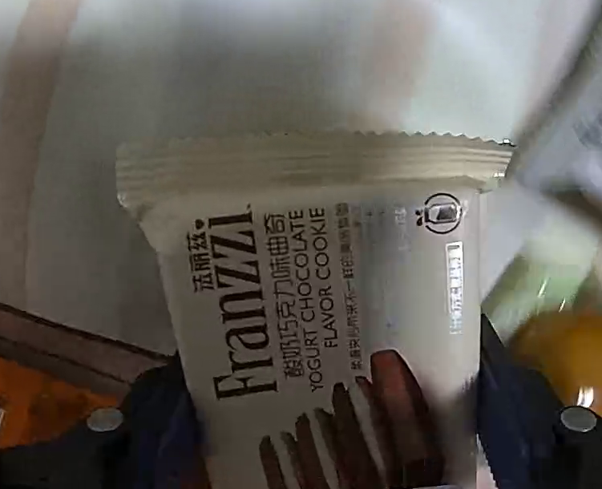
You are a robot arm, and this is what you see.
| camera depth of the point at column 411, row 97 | 144 millimetres |
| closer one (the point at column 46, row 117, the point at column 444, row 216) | The point at column 444, row 216 |
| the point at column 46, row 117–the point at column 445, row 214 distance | 129 millimetres |
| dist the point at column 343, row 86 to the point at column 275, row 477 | 110 millimetres |
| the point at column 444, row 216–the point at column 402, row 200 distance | 8 millimetres |
